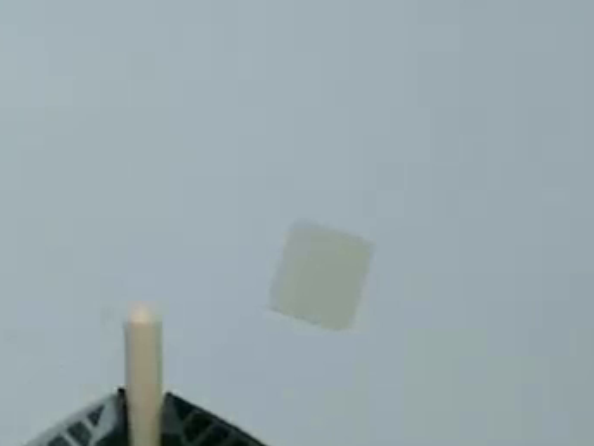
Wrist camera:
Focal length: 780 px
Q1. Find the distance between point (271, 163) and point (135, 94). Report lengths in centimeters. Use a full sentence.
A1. The estimated distance from point (135, 94) to point (271, 163) is 8.1 centimeters.

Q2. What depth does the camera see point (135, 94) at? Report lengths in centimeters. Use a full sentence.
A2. By my estimate, point (135, 94) is 40.1 centimeters from the camera.

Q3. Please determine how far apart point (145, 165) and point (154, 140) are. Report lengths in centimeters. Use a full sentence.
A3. A straight line from point (145, 165) to point (154, 140) would be 1.3 centimeters long.

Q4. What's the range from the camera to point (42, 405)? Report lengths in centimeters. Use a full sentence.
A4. Seen from the camera, point (42, 405) lies at a depth of 40.1 centimeters.

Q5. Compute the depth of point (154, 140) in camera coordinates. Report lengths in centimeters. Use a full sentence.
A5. Point (154, 140) appears at a camera distance of 40.7 centimeters.

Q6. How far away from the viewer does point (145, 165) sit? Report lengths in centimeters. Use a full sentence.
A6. The camera depth at point (145, 165) is 40.7 centimeters.

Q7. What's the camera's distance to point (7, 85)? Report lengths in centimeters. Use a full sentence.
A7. The camera sees point (7, 85) at a depth of 38.2 centimeters.

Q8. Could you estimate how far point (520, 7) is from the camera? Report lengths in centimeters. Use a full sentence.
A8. The distance between the lens and point (520, 7) is 44.5 centimeters.

